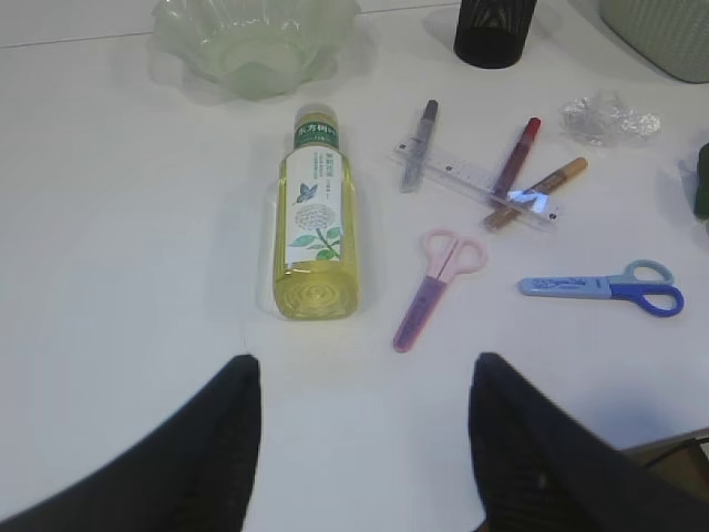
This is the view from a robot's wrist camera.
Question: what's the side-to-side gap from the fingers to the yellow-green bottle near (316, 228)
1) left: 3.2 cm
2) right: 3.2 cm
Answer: 1

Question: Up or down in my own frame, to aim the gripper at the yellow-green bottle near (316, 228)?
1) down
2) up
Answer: 1

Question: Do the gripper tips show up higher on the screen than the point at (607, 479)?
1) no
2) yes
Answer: 2

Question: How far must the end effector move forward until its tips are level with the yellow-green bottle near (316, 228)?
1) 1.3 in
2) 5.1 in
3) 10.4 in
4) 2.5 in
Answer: 3

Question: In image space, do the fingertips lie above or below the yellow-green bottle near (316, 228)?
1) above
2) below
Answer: 2

